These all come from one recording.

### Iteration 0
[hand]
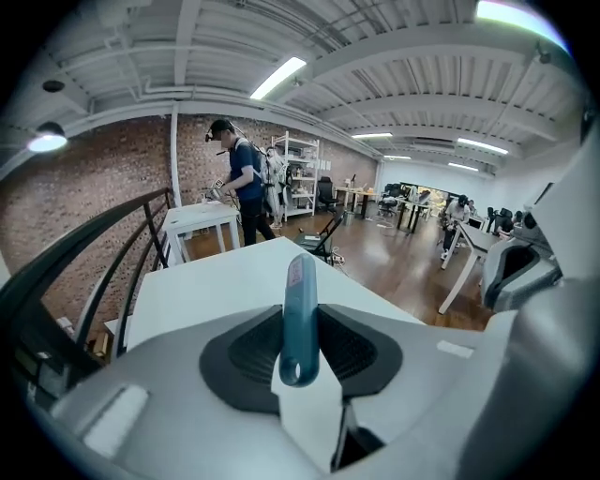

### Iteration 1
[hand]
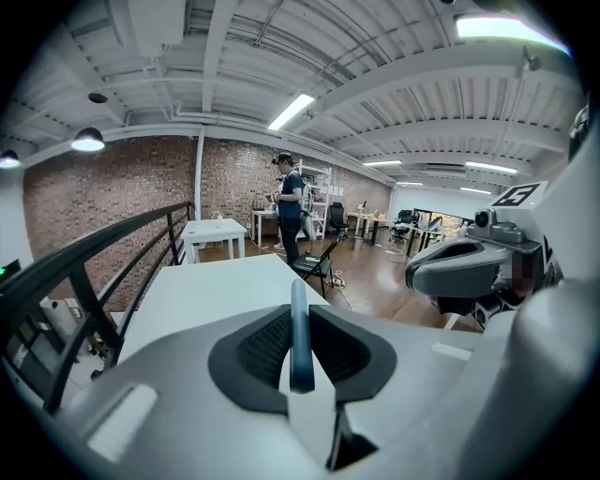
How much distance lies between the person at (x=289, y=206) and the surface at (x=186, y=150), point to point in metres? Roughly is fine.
Taking depth into account, the person at (x=289, y=206) and the surface at (x=186, y=150) are 2.6 metres apart.

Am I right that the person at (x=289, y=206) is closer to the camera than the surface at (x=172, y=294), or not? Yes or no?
no

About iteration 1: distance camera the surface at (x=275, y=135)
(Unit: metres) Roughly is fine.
The camera's distance to the surface at (x=275, y=135) comes out to 3.0 metres.

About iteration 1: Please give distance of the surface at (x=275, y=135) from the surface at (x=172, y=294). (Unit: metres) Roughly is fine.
In the real scene, the surface at (x=275, y=135) and the surface at (x=172, y=294) are separated by 3.8 metres, point to point.

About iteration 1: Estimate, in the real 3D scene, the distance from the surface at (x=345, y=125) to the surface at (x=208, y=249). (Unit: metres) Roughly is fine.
The segment joining the surface at (x=345, y=125) and the surface at (x=208, y=249) has a length of 4.1 metres.

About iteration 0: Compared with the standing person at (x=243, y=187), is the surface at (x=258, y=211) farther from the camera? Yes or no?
yes

